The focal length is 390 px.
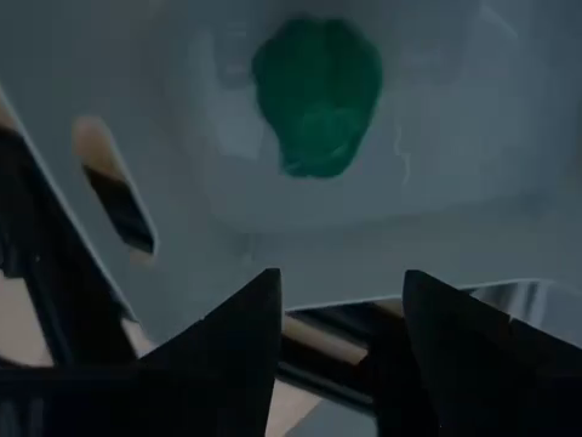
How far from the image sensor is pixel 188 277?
0.185m

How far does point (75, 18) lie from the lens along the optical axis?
0.403 feet

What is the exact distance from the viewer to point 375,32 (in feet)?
0.538

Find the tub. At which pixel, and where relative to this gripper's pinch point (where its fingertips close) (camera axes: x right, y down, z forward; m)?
[486,121], offset (0.079, -0.066, 0.075)

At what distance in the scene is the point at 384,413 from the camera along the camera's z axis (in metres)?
0.193

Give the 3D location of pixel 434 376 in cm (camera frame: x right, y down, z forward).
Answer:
(3.2, 3.5, 8.5)

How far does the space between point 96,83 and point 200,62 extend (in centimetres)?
4.9

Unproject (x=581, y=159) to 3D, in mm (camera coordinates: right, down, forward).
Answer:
(131, -27, 171)

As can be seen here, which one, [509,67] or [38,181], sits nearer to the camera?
[509,67]

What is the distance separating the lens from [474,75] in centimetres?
17.3

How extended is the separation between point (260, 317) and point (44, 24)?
0.331 feet

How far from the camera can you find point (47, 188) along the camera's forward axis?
18.9 cm

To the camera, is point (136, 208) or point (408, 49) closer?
point (408, 49)

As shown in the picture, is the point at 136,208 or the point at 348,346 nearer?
the point at 136,208

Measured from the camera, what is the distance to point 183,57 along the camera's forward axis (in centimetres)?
16.8

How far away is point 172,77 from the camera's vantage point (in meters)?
0.172

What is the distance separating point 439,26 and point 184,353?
6.48 inches

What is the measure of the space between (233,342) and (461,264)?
15.1 cm
